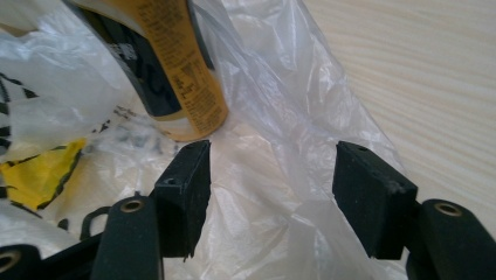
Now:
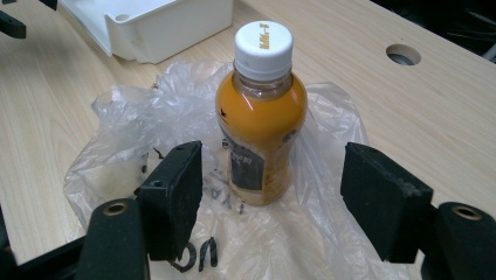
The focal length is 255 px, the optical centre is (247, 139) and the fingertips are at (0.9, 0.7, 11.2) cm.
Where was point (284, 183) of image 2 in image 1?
[219, 100]
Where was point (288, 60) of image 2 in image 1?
out of view
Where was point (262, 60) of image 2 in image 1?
out of view
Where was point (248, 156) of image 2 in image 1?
[123, 40]
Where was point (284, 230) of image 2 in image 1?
[231, 158]
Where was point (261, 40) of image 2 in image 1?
out of view
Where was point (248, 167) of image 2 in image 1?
[140, 67]
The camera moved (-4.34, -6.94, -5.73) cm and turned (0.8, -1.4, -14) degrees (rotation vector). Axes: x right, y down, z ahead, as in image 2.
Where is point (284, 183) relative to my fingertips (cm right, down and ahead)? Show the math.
Same point in image 1: (219, 100)
Lens distortion: small
Without the rotation = (219, 100) rotated by (-0.8, 1.4, 14) degrees = (235, 99)
Disparity in y = 99 − 183 = -84 px
Pixels from centre = 99 − 139 = -40 px
Depth = (focal length × move down − pixels from centre × move ahead) ÷ disparity = (255 × (-6.94) − (-40) × (-5.73)) ÷ (-84) = (-1769.7 − 229.2) ÷ (-84) = -1998.9 ÷ (-84) = 23.8 cm
Right of the camera = (x − centre x) × depth ÷ focal length = (284 − 247) × 23.8 ÷ 255 = 3.5 cm
Down from the camera = (y − centre y) × depth ÷ focal length = (183 − 139) × 23.8 ÷ 255 = 4.1 cm
From the fingertips = (right, down, depth) − fingertips = (3.5, 4.1, 23.8) − (0.9, 0.7, 11.2) = (2.6, 3.4, 12.6) cm
Between the fingers? no
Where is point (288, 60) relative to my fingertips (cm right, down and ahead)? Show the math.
Same point in image 1: out of view, so can't triangulate
Depth ≈ 12.9 cm
Right of the camera = (x − centre x) × depth ÷ focal length = (288 − 247) × 12.9 ÷ 255 = 2.1 cm
Down from the camera = (y − centre y) × depth ÷ focal length = (60 − 139) × 12.9 ÷ 255 = -4.0 cm
From the fingertips = (right, down, depth) − fingertips = (2.1, -4.0, 12.9) − (0.9, 0.7, 11.2) = (1.2, -4.7, 1.7) cm
Between the fingers? no
